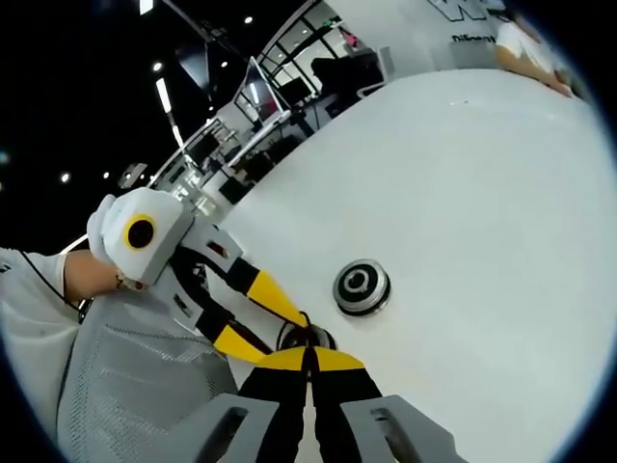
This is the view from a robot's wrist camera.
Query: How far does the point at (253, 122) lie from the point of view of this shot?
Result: 457.7 cm from the camera.
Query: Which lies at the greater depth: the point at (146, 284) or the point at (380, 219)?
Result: The point at (380, 219), I'd say.
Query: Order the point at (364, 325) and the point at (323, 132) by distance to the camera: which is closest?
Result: The closer one is the point at (364, 325).
